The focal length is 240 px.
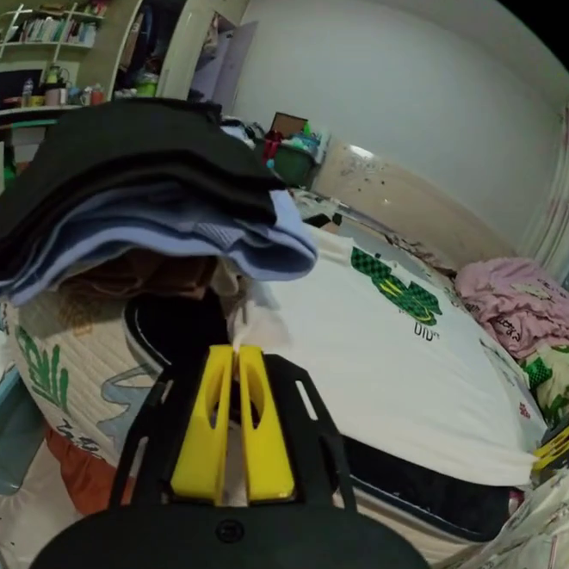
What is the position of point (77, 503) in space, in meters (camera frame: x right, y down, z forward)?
(-0.510, 0.529, 0.281)

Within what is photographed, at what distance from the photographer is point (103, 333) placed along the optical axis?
0.236 metres

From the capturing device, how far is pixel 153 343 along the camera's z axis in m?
0.224

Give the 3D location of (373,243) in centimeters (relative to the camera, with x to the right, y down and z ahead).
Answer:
(63.9, -31.1, 173.7)

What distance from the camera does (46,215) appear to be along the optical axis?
126 millimetres

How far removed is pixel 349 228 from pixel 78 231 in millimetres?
1887

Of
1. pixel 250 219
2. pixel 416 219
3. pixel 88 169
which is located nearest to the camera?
pixel 88 169

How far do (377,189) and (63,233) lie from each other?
3.462 m

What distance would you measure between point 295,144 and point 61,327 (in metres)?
3.162

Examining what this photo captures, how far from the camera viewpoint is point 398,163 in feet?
9.595

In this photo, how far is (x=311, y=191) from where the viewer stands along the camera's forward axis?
328.2 centimetres

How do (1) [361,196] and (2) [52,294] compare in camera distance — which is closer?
(2) [52,294]

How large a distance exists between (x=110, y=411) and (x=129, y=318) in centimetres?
12.3

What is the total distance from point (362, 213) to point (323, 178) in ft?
2.266

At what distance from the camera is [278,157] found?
2859mm

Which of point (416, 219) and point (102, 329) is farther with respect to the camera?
point (416, 219)

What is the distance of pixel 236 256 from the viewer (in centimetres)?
22.4

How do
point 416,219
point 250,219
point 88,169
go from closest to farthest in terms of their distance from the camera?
1. point 88,169
2. point 250,219
3. point 416,219

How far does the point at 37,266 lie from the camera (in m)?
0.146

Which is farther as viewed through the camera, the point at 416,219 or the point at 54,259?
the point at 416,219

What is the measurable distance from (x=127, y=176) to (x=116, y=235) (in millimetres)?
46

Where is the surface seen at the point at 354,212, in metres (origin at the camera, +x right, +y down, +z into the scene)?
(0.914, -0.952, 3.137)

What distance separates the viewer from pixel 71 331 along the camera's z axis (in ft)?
0.761
